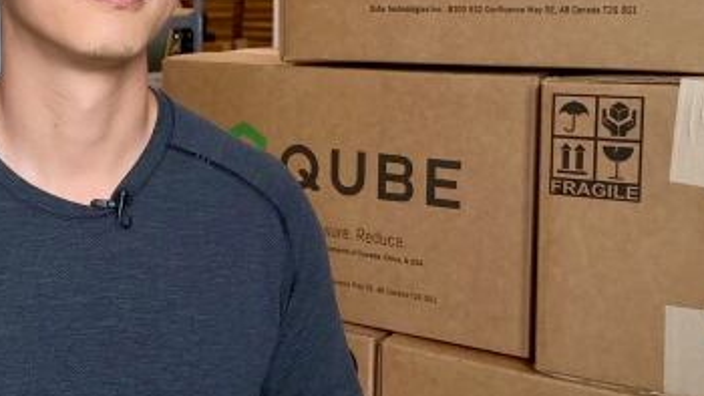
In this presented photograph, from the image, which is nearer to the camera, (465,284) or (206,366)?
(206,366)

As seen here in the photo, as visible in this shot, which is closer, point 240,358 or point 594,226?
point 240,358

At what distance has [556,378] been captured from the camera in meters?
1.47

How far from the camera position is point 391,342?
1588 millimetres

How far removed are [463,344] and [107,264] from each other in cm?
73

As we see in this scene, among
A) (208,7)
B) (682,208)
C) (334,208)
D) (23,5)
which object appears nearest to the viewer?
(23,5)

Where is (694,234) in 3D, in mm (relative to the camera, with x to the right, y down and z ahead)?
(397, 41, 1354)

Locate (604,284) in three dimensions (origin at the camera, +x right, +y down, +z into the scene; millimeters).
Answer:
(309, 106, 1421)

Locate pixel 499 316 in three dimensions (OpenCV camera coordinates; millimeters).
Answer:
(192, 155, 1502)

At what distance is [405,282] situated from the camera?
1.56 m

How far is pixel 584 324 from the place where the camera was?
1.44 meters

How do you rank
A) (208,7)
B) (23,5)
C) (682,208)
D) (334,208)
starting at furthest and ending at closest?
(208,7), (334,208), (682,208), (23,5)

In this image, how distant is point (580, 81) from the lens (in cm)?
141

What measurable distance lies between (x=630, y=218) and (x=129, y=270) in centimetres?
70

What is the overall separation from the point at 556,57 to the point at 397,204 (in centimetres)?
30

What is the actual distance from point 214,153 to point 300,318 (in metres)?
0.18

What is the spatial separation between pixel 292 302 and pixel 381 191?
1.68ft

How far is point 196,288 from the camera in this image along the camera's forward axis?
0.96m

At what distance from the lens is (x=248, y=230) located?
1008 mm

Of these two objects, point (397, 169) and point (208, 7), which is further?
point (208, 7)

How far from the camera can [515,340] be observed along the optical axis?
4.93 ft

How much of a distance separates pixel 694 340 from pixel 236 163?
2.12 ft

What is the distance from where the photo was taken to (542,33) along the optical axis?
4.66 ft
